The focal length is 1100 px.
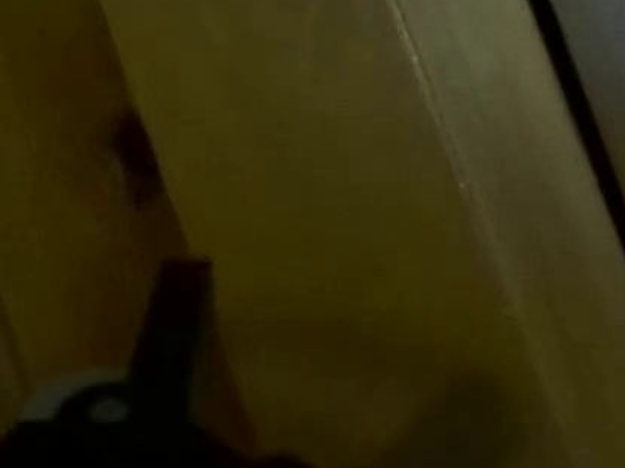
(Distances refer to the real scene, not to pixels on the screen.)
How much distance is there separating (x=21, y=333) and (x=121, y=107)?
5.3 centimetres

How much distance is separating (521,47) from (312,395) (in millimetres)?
83

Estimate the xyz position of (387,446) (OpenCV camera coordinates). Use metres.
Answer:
(0.015, 0.043, 0.229)

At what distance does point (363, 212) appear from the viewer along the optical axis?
8.87 inches

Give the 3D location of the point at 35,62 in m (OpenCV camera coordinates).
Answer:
(-0.059, -0.037, 0.234)

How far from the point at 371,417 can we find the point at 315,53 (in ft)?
0.247

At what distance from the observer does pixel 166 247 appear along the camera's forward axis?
0.234 metres

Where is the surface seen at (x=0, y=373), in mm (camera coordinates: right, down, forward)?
(-68, 30, 243)

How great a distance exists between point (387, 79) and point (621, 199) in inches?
2.12

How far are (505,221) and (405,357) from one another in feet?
0.112

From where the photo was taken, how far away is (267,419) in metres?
0.232

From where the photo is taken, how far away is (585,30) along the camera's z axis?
0.717 ft

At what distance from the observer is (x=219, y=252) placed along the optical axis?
0.757ft

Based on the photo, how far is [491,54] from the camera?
221mm

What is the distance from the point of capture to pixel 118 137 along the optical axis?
0.764 feet

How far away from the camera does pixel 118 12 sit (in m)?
0.229

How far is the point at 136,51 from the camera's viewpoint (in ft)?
0.752

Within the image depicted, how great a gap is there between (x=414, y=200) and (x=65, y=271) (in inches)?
3.00
